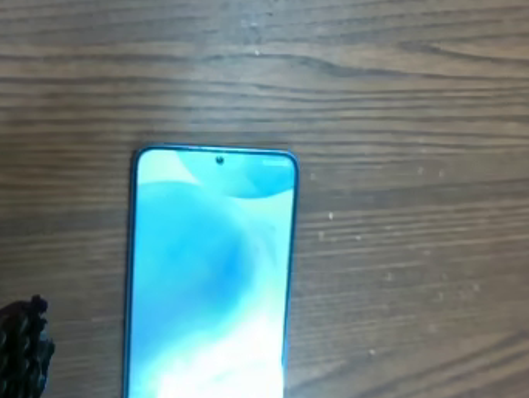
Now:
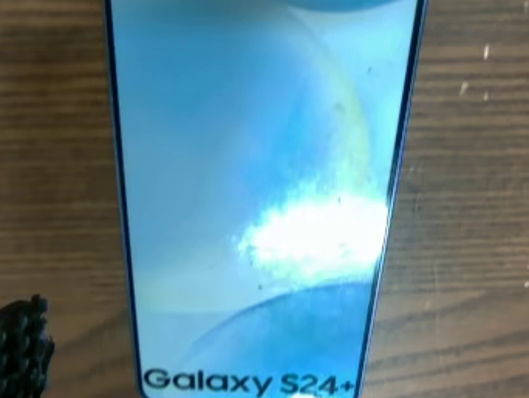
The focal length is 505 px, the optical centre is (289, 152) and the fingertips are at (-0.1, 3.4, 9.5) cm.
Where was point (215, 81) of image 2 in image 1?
[190, 237]
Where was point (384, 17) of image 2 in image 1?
[277, 200]
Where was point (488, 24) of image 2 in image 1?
[328, 201]
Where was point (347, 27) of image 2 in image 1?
[258, 205]
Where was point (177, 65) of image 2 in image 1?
[169, 229]
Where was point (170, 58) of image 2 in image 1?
[166, 225]
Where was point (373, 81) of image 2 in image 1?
[274, 233]
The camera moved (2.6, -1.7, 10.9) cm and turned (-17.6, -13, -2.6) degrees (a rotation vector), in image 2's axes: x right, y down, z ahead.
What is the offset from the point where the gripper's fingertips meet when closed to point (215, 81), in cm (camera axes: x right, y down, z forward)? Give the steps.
Match in image 1: (190, 237)
Lens distortion: small
Corrected for the turn = (190, 237) rotated by (17.6, 13, 2.6) degrees = (307, 78)
Disparity in x = 307 - 215 = 92 px
Pixels from centre = 307 - 289 = 18 px
Depth = (focal length × move right - pixels from centre × move ahead) / disparity = (505 × 2.6 - 18 × 10.9) / 92 = (1313 - 196.2) / 92 = 1116.8 / 92 = 12.1 cm
Right of the camera = (x - centre x) × depth / focal length = (215 - 289) × 12.1 / 505 = -1.8 cm
Down from the camera = (y - centre y) × depth / focal length = (81 - 152) × 12.1 / 505 = -1.7 cm
Offset = (right, down, depth) - fingertips = (-1.8, -1.7, 12.1) - (-0.1, 3.4, 9.5) = (-1.7, -5.1, 2.6) cm
Between the fingers? no
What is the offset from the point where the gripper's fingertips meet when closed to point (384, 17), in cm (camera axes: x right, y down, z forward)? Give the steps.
Match in image 1: (277, 200)
Lens distortion: small
Corrected for the turn = (277, 200) rotated by (17.6, 13, 2.6) degrees = (396, 44)
Disparity in y = 44 - 17 = 27 px
Pixels from centre = 44 - 152 = -108 px
Depth = (focal length × move down - pixels from centre × move ahead) / disparity = (505 × (-1.7) - (-108) × 10.9) / 27 = (-858.5 - (-1177.2)) / 27 = 318.7 / 27 = 11.8 cm
Right of the camera = (x - centre x) × depth / focal length = (384 - 289) × 11.8 / 505 = 2.2 cm
Down from the camera = (y - centre y) × depth / focal length = (17 - 152) × 11.8 / 505 = -3.2 cm
Offset = (right, down, depth) - fingertips = (2.2, -3.2, 11.8) - (-0.1, 3.4, 9.5) = (2.3, -6.6, 2.3) cm
Between the fingers? no
